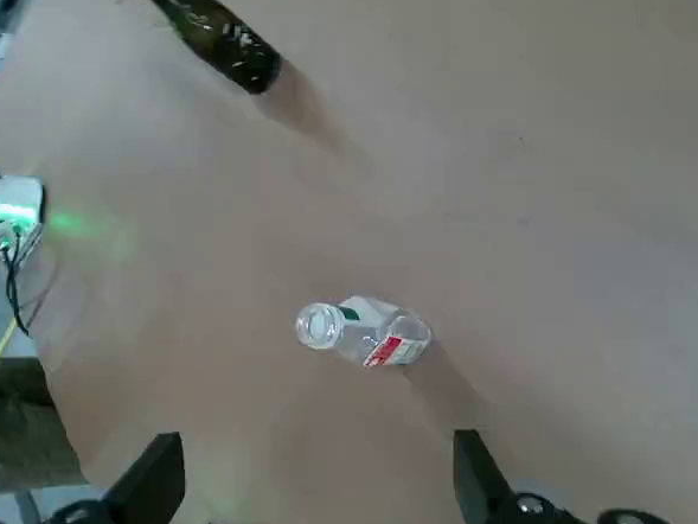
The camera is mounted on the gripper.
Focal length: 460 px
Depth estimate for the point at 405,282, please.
58.5 cm
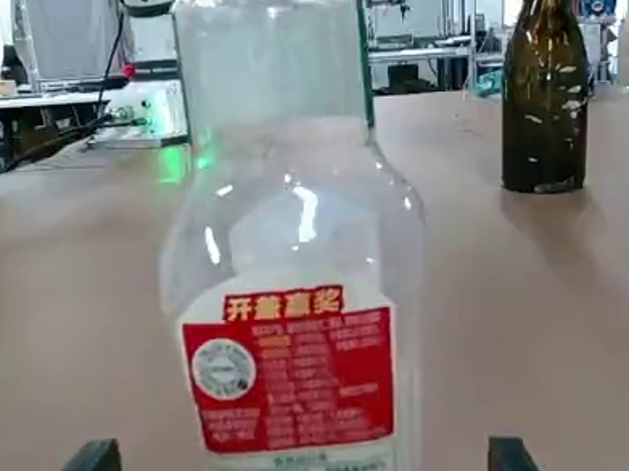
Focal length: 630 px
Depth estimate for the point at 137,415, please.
30.4 cm
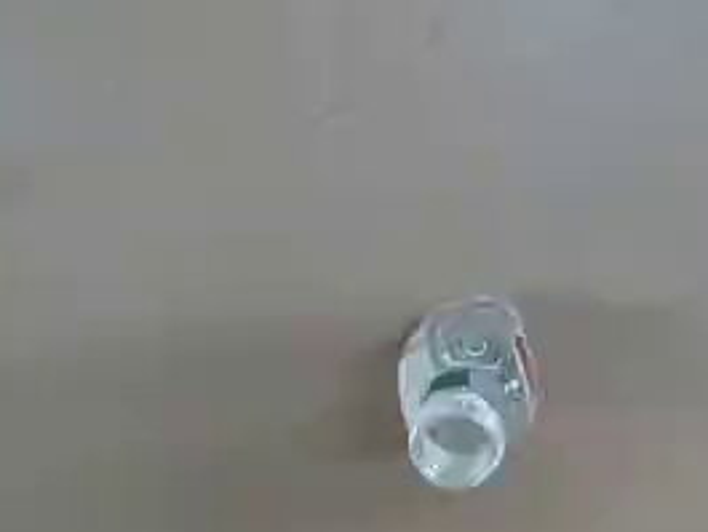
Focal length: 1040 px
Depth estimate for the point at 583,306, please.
61.8 cm
